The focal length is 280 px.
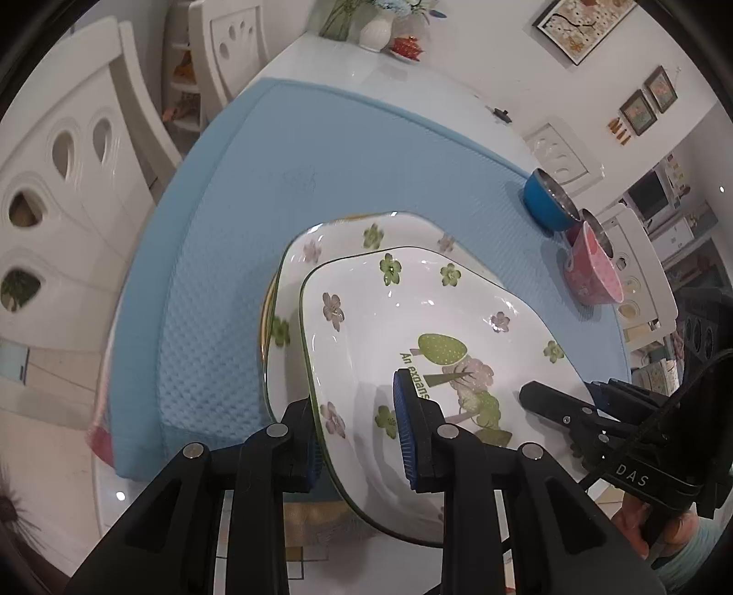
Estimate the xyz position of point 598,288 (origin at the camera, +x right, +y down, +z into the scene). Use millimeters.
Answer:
(346, -25, 305)

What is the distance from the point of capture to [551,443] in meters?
0.12

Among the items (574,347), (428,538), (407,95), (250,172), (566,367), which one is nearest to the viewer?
(428,538)

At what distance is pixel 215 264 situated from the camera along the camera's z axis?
6.69 inches

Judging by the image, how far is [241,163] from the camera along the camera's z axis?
0.21 m

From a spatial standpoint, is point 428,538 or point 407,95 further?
point 407,95

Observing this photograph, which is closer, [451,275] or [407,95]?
[451,275]

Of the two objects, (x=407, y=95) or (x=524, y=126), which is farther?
(x=524, y=126)

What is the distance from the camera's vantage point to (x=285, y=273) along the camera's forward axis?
0.439 ft

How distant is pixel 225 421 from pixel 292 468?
0.306 feet

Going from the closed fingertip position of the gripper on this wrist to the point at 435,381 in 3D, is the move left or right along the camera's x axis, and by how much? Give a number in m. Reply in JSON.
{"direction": "right", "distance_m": 0.038}

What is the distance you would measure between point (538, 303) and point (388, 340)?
0.25 metres

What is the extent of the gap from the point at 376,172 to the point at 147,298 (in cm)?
23.7

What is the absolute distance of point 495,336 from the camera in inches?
6.68

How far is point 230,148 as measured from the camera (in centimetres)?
21.3

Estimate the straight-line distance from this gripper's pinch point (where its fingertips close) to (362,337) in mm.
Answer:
20

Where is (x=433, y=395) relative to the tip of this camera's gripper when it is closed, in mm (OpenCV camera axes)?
(36, 10, 3)

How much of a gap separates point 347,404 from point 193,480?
6.8cm

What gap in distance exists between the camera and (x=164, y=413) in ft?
0.40

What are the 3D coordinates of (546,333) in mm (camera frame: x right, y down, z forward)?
(130, 20, 169)

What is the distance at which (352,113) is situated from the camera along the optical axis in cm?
30.9

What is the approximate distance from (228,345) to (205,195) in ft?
0.41

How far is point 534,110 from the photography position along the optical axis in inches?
31.70

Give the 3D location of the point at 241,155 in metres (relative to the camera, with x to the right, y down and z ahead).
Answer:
(-0.110, -0.137, 0.214)

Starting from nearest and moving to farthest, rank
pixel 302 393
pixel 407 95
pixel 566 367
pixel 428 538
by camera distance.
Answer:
1. pixel 428 538
2. pixel 302 393
3. pixel 566 367
4. pixel 407 95

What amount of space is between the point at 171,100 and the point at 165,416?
114.6cm

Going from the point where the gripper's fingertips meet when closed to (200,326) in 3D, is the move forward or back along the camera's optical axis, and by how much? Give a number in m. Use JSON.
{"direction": "forward", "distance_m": 0.021}
